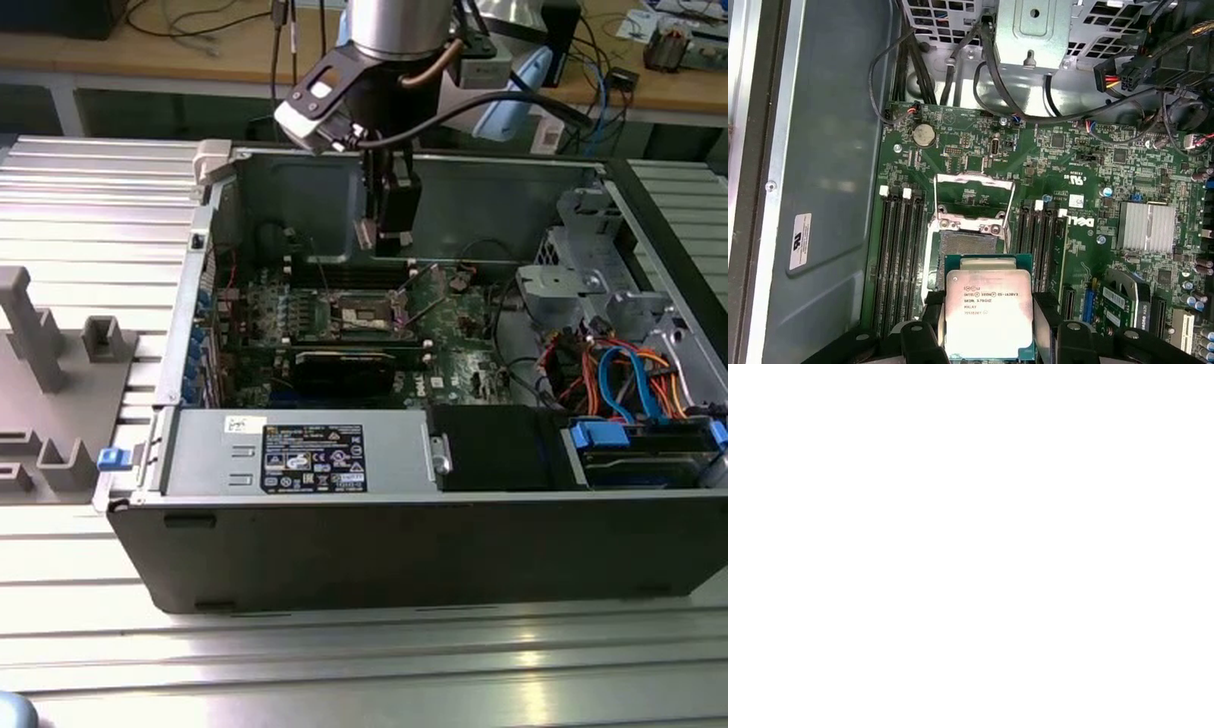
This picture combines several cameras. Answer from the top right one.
### How far away from the viewer does the green board at (1092, 151) sit, in m? A rough figure will do.
0.28 meters

### What's the camera depth reading for the cpu cover at (975, 179), in m? A rough figure will do.
0.22 meters

### distance from point (1004, 184) to point (830, 76), in m? A rough figure will do.
0.14 meters

### In this picture, how far from the camera is point (1131, 314), in m? A rough figure will do.
0.20 meters

### Checking: how far is point (981, 318) from my camera right now, in m? A rough figure will do.
0.14 meters

### quick q: point (944, 239) farther from cam than point (830, 76)? Yes or no?
yes

### For this image, determine the depth of point (1004, 184). [m] A rough figure will do.
0.23 meters

